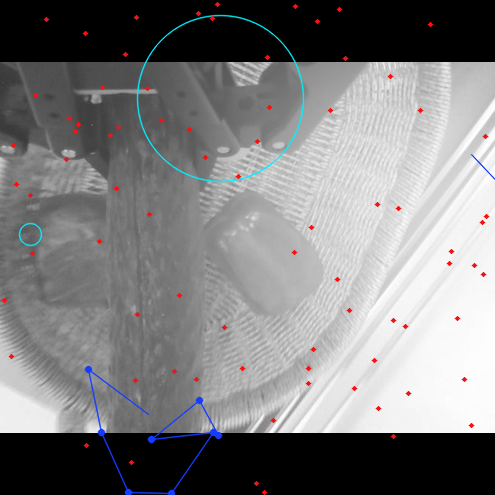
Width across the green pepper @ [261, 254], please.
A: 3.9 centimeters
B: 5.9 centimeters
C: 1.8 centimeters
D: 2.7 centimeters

B

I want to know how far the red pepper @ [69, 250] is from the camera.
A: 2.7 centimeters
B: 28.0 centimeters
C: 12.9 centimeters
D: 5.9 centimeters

B

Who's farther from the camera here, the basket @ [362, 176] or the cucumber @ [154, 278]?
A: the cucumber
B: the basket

B

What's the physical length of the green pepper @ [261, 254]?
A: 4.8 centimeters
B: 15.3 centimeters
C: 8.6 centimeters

C

